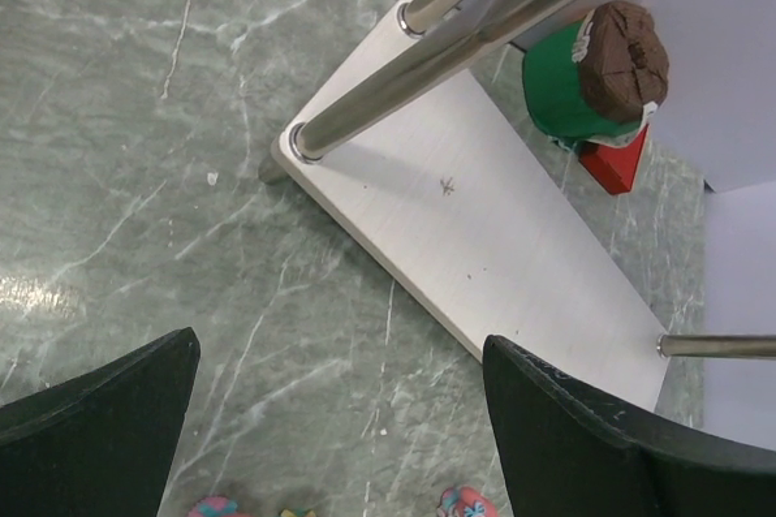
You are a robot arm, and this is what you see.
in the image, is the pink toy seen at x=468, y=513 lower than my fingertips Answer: yes
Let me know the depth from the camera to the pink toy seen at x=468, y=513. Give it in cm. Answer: 43.6
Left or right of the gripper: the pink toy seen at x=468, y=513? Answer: right
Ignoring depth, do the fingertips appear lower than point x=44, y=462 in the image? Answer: no
